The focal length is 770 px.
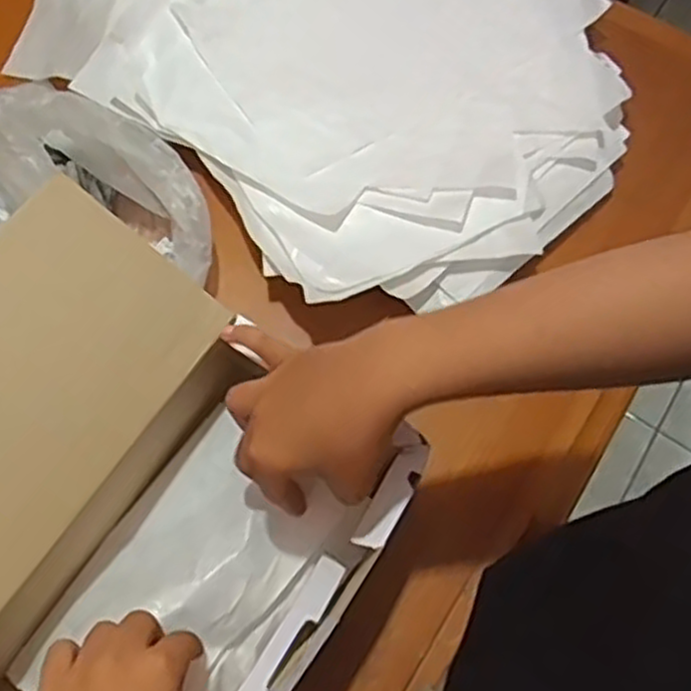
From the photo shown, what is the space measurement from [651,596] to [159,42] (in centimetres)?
55.1

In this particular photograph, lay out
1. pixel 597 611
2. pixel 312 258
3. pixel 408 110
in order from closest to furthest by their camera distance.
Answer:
pixel 597 611 → pixel 312 258 → pixel 408 110

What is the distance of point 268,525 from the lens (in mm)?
496

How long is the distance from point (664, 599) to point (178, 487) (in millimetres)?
303

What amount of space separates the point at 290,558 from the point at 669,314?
0.885 ft

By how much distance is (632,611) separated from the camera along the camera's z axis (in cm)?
45.2

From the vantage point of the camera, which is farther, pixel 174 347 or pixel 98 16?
pixel 98 16

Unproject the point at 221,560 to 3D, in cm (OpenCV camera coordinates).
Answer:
(-7.7, 13.1, 48.4)

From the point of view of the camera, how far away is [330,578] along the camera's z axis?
0.49 metres

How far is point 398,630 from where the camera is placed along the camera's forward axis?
1.745 ft

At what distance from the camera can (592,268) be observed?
0.38 meters

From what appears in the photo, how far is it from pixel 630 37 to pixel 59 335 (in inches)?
22.64

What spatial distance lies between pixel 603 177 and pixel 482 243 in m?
0.14

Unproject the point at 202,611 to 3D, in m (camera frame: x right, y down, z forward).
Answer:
(-0.087, 0.159, 0.472)

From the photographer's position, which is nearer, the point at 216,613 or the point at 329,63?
the point at 216,613

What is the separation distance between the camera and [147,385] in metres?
0.48

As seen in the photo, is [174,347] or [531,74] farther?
[531,74]

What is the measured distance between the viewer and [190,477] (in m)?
0.54

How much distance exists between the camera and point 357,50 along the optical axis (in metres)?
0.67

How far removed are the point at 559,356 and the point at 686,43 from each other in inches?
20.19

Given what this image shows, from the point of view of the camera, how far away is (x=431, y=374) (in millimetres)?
388

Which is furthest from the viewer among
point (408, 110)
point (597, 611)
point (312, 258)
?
point (408, 110)

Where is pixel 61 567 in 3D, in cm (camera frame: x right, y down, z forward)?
(-16.8, 13.0, 45.6)
